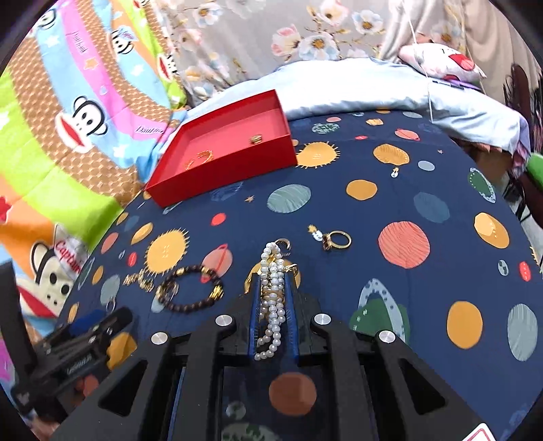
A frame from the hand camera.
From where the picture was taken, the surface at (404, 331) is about 10 cm away.
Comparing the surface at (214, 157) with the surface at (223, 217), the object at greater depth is the surface at (214, 157).
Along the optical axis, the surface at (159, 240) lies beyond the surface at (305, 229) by 6 cm.
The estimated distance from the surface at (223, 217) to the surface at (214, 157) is 18 cm.
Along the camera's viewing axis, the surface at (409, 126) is 30 cm out.
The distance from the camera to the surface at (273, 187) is 26 cm.
